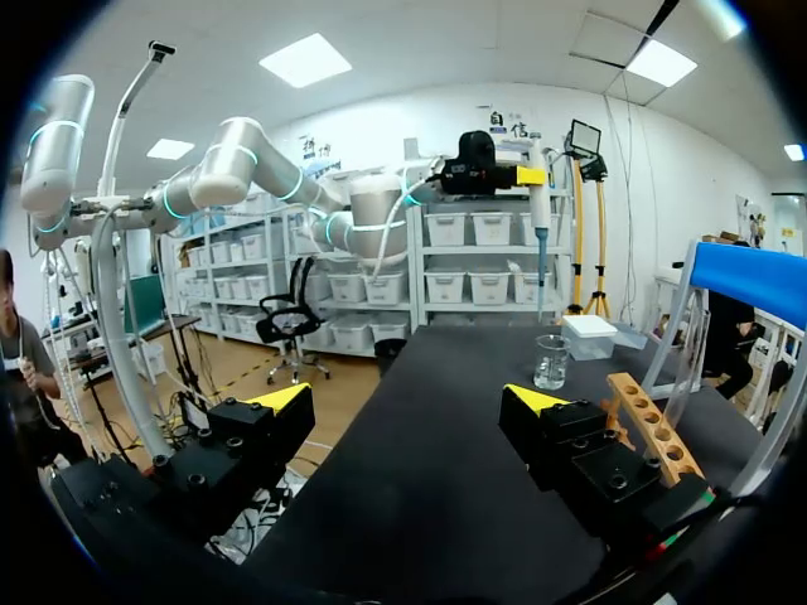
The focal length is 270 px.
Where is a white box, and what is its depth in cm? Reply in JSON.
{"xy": [447, 227], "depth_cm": 182.2}
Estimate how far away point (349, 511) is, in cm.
20.0
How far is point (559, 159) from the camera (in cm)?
187.0
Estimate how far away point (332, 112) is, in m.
2.360
